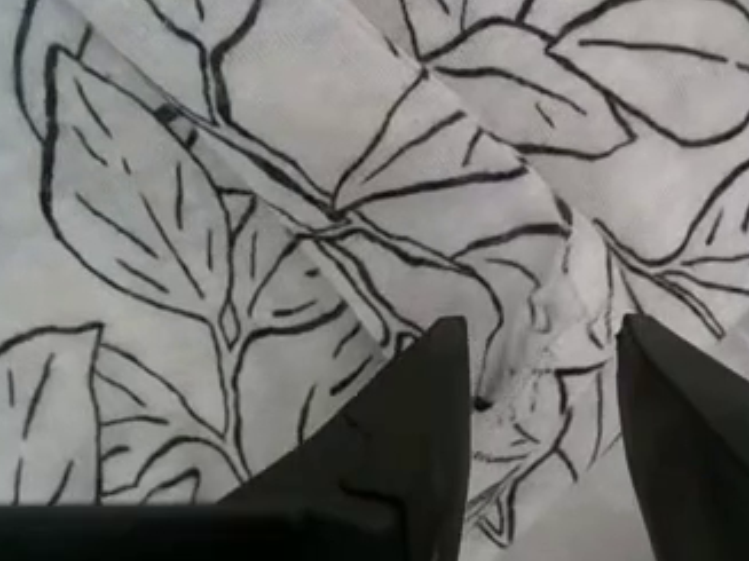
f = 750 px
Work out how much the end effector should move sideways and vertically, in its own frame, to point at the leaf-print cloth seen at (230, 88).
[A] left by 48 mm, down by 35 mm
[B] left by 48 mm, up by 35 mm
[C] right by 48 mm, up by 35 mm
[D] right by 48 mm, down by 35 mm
[B]
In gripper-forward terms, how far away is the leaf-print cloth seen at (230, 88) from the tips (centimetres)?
1.9 cm.
